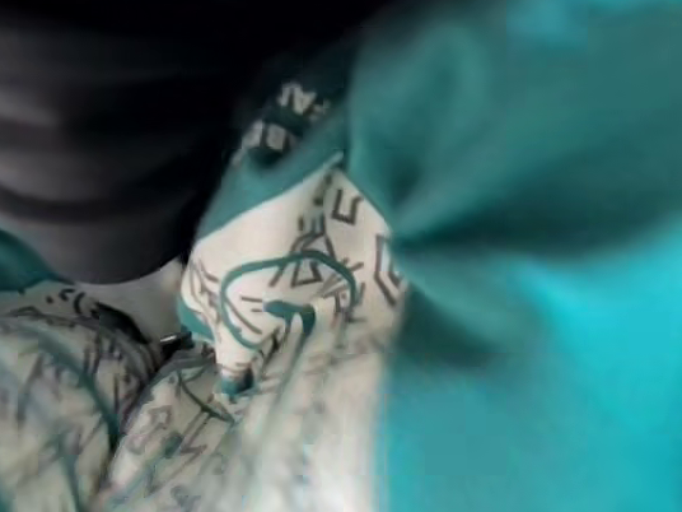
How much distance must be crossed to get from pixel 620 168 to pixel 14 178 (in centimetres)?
9.1

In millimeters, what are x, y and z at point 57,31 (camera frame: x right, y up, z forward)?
(-36, 28, 50)

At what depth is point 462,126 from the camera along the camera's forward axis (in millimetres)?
59

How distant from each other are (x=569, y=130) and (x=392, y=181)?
0.024 metres

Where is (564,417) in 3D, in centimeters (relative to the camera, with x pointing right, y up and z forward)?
(2.7, -2.0, 5.0)

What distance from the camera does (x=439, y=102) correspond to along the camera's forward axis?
61 millimetres

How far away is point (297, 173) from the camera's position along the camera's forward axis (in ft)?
0.209

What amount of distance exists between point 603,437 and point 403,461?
0.078 ft

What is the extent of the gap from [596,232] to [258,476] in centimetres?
5.8

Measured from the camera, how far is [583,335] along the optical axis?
0.169 feet

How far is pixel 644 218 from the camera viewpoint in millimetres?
53

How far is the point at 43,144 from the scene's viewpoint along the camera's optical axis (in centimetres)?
6.1

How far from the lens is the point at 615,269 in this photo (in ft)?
0.173

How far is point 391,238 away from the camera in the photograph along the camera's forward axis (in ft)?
0.207

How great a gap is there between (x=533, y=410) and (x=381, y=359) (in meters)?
0.020

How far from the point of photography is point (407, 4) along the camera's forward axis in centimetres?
6.2

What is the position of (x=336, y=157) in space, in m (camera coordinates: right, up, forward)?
(-0.001, 0.016, 0.064)

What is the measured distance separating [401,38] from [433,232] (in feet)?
0.096
